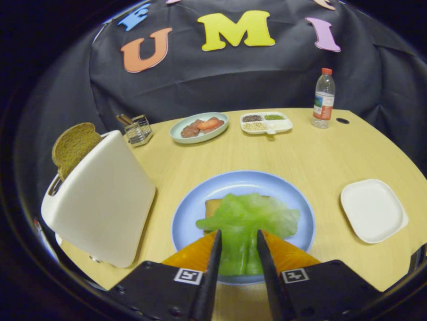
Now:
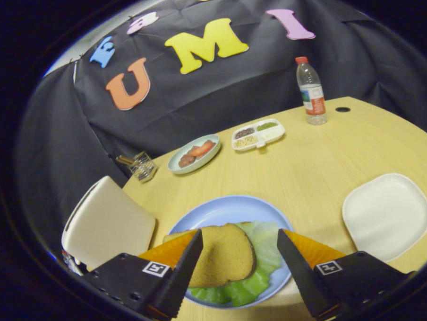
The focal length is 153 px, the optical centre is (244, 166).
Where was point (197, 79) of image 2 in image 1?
[215, 58]
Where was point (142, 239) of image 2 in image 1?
[141, 207]
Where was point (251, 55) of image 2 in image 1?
[275, 50]
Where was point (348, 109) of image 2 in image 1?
[347, 121]
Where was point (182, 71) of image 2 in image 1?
[204, 48]
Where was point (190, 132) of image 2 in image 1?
[191, 105]
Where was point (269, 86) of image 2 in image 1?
[281, 82]
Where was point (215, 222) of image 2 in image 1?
[231, 194]
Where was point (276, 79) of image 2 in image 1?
[289, 77]
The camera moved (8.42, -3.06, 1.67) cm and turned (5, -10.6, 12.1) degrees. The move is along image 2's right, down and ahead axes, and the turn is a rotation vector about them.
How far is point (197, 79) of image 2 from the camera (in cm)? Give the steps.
Same point in image 1: (215, 58)
Lens distortion: too large to triangulate
Estimated depth ≈ 59.3 cm
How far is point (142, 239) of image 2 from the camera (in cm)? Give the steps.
Same point in image 1: (141, 207)
Lens distortion: too large to triangulate
Estimated depth ≈ 20.5 cm
